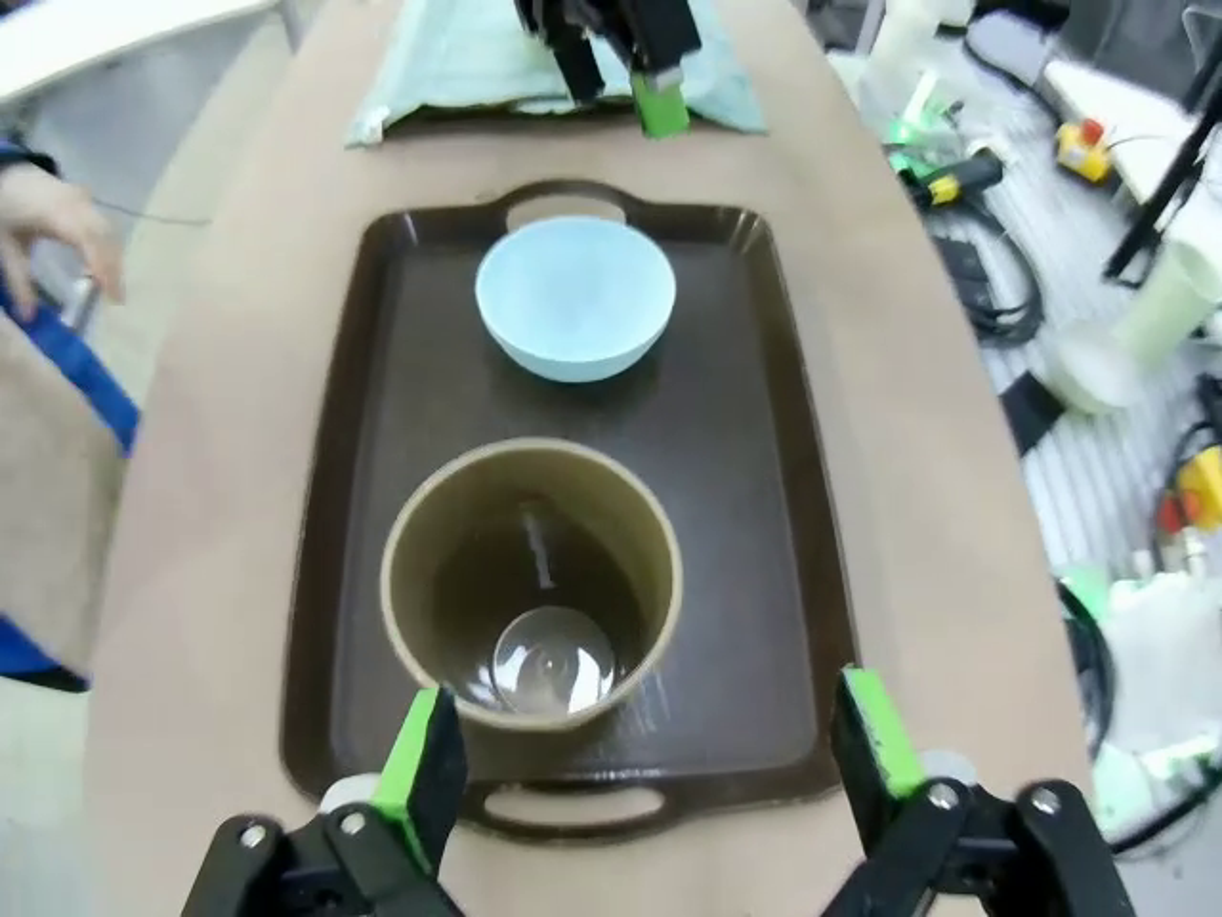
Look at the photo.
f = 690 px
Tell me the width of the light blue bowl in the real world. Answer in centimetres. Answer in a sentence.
The breadth of the light blue bowl is about 11.0 centimetres.
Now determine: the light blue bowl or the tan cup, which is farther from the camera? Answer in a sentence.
Of the light blue bowl and the tan cup, the more distant from the viewpoint is the light blue bowl.
